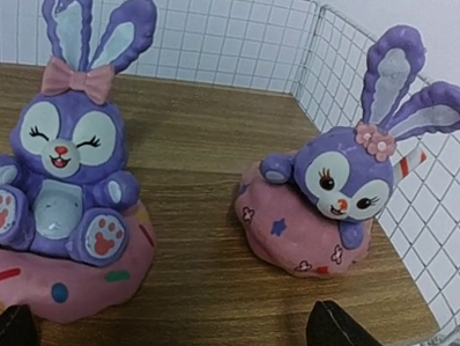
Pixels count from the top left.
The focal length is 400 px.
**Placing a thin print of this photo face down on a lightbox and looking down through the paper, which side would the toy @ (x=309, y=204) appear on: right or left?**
left

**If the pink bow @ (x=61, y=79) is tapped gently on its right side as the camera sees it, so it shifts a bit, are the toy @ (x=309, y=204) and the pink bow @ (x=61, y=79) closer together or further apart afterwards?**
further apart

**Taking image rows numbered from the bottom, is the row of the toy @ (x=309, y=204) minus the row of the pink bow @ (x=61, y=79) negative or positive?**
negative

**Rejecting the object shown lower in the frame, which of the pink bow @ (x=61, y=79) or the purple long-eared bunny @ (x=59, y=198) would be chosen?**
the pink bow

